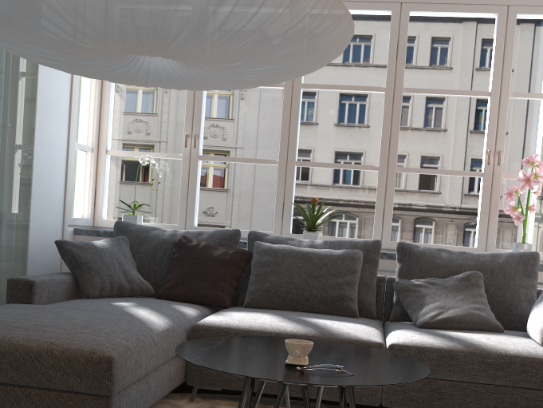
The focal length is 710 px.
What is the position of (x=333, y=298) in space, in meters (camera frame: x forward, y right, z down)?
(3.95, 0.35, 0.53)

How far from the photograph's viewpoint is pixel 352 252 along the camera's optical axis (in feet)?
13.5

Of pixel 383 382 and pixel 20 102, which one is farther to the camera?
pixel 20 102

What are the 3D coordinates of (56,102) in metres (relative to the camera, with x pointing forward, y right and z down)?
(4.46, -1.34, -0.63)

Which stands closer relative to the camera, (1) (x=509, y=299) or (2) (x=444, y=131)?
(1) (x=509, y=299)

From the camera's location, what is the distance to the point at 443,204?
187 ft

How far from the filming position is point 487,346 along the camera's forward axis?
329 centimetres

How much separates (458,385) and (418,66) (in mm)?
57737

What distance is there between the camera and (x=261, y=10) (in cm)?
217

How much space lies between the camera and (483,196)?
15.5 feet

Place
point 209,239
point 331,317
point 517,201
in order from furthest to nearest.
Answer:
point 517,201, point 209,239, point 331,317

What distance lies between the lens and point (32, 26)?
90.4 inches

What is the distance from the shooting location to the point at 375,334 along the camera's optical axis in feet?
11.4

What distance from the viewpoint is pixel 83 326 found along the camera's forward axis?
2.85 metres

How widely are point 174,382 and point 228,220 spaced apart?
194 feet

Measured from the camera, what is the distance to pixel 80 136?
36877 mm

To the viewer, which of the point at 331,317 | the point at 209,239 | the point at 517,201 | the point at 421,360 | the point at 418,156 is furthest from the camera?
the point at 418,156

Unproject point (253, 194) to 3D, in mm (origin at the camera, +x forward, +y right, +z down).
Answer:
(61755, -1600, -796)

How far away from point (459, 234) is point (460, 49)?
14.6 m

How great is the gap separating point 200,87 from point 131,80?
0.28 metres

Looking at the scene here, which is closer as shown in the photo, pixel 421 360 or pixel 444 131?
pixel 421 360

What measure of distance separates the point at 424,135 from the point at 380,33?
929 centimetres

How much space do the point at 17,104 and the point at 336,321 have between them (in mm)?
2133
